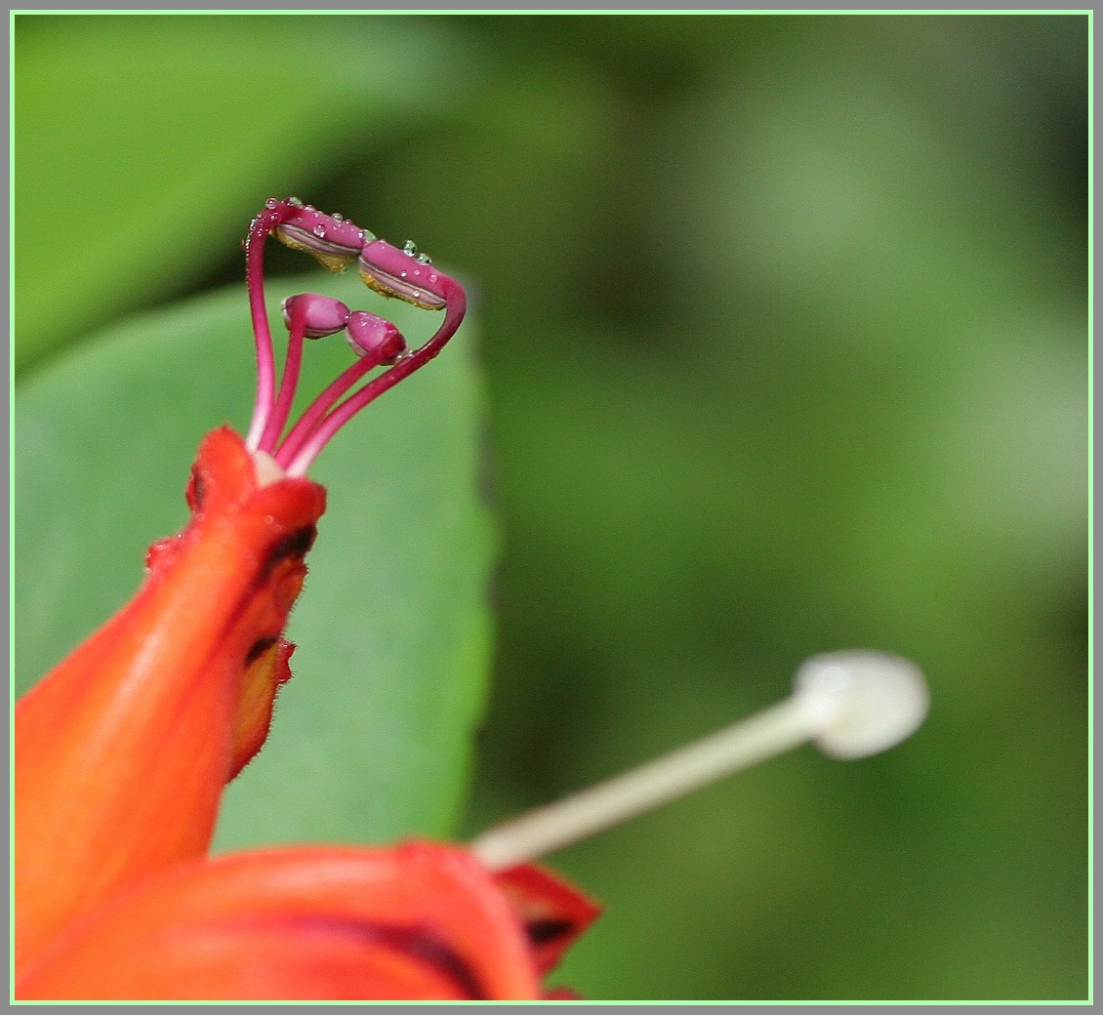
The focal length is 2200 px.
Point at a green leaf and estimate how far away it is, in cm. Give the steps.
Pixel: (359, 563)
Edge pixels: (91, 342), (466, 775)
Apparent span = √((466 − 91)² + (775 − 342)²) = 573 px
Physical span ≈ 2.3 cm
Depth = focal length × physical span / apparent span = 2200 × 2.3 / 573 = 8.8 cm
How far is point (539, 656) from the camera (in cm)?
13.2
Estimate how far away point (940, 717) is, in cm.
13.2
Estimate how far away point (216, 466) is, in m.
0.064
